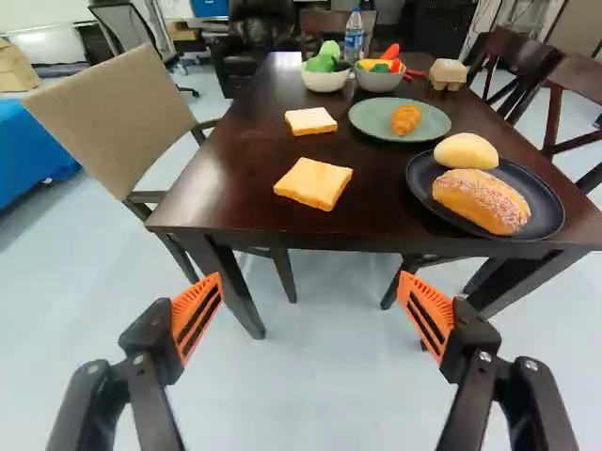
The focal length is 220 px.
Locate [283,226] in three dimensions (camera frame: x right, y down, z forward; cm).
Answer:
(-4.1, -1.1, 35.6)

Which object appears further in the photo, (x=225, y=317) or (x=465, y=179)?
(x=225, y=317)

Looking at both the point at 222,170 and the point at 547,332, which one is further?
the point at 547,332

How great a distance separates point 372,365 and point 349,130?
0.826 m

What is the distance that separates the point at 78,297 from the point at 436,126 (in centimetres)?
161.7

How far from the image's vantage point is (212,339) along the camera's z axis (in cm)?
91.1

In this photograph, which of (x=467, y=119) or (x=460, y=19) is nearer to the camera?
(x=467, y=119)

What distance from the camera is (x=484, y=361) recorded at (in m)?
0.103

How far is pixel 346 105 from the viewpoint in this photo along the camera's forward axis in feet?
2.212

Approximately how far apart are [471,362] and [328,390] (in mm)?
858

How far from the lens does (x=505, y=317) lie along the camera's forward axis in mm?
958

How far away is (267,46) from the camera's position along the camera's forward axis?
251.7 cm

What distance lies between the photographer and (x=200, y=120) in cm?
231.0

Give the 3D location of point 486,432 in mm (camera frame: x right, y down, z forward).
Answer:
(595, 668, 720)

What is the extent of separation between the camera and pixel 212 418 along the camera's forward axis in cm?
75.0

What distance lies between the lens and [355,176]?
1.454ft

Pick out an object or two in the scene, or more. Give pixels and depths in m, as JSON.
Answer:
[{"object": "speckled loaf", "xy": [483, 199], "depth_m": 0.325}, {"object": "dark plate", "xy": [547, 214], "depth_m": 0.361}, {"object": "grey bowl", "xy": [378, 80], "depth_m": 0.693}, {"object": "white bowl", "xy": [325, 80], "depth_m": 0.696}, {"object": "round bun", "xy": [466, 152], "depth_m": 0.413}, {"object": "bottle", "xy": [354, 38], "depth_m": 0.752}]

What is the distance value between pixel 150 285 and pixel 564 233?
4.637ft
